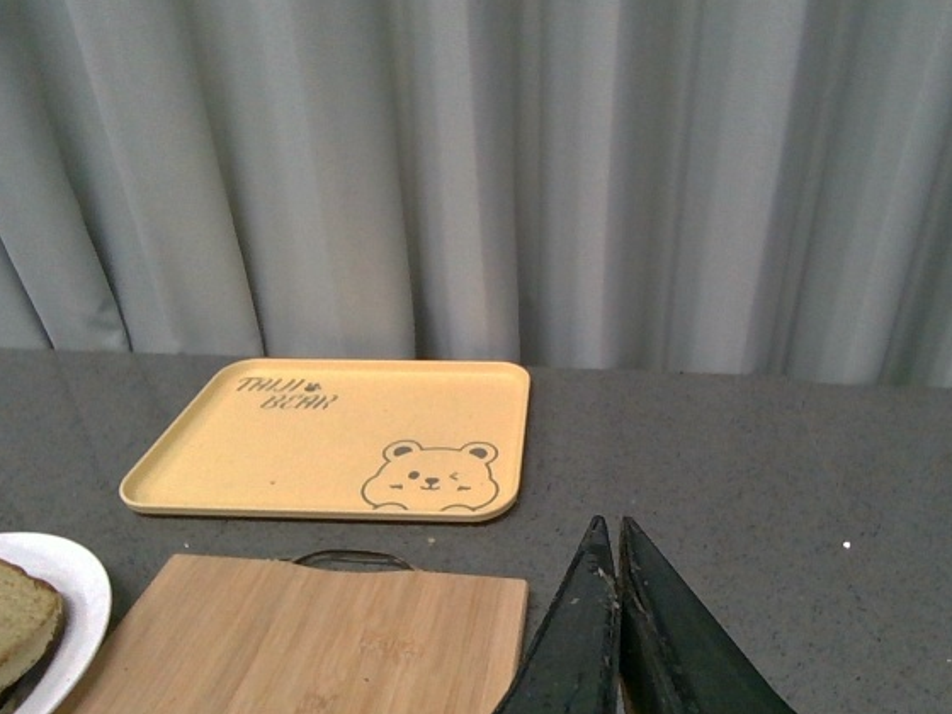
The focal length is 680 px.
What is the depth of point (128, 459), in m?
0.579
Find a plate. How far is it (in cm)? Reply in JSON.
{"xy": [55, 560], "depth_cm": 43.1}
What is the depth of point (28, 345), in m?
0.750
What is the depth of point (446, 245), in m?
0.662
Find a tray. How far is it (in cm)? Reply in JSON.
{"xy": [373, 441], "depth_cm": 59.8}
